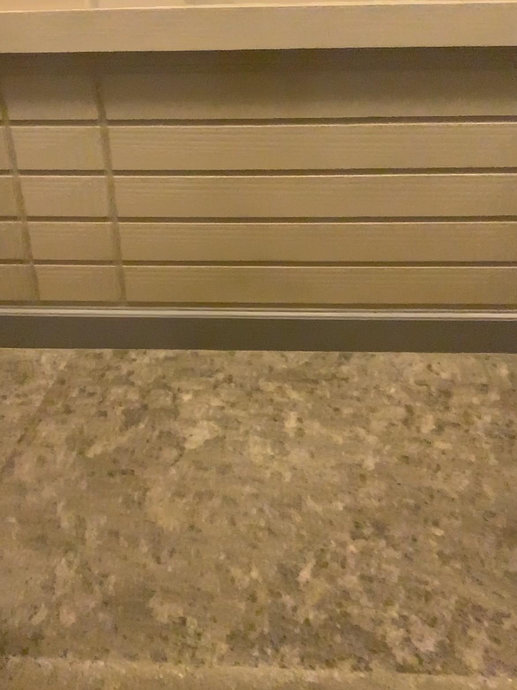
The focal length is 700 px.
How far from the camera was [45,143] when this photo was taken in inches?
172

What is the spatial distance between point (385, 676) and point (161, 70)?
3.41 m

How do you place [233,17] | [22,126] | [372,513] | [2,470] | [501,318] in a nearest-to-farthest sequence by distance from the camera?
[372,513]
[2,470]
[233,17]
[22,126]
[501,318]

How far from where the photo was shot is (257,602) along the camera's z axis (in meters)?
2.94

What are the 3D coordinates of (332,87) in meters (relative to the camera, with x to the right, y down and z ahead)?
(0.44, -1.53, 4.19)

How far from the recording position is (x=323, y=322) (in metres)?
4.89

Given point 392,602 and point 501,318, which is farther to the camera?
point 501,318

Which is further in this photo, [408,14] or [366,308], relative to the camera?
[366,308]

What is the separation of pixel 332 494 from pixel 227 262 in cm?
183

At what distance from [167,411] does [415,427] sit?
1.48 m

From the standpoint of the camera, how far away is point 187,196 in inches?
178

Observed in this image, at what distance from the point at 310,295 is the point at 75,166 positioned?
175 centimetres

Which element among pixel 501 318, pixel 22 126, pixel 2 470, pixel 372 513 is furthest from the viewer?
pixel 501 318

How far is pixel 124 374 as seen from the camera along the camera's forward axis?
15.3 ft

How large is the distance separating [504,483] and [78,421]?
2411 mm

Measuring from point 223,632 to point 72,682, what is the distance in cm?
61

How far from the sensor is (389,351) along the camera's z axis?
16.1ft

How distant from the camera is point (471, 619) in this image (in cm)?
287

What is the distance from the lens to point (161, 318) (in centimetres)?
491

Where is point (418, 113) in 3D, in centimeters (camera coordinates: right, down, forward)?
(96, -138, 423)

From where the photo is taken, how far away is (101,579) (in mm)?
3051

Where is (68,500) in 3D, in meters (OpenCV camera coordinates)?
(-0.96, 0.78, 3.52)
